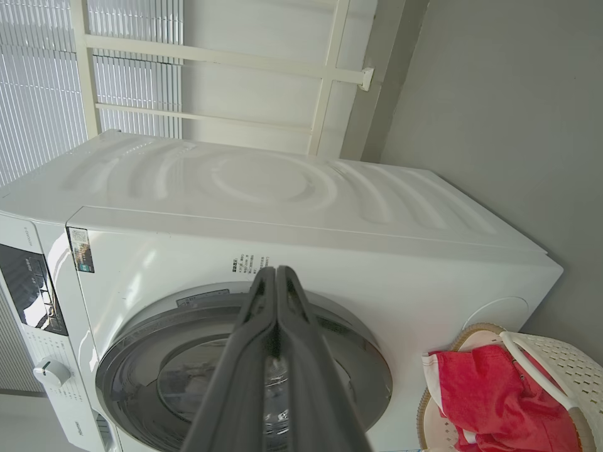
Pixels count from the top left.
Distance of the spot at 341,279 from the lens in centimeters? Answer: 44.3 centimeters
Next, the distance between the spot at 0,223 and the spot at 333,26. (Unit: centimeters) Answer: 108.9 centimeters
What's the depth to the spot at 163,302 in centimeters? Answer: 41.0 centimeters
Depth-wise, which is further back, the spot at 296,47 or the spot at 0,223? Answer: The spot at 296,47
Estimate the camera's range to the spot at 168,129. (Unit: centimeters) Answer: 113.1 centimeters
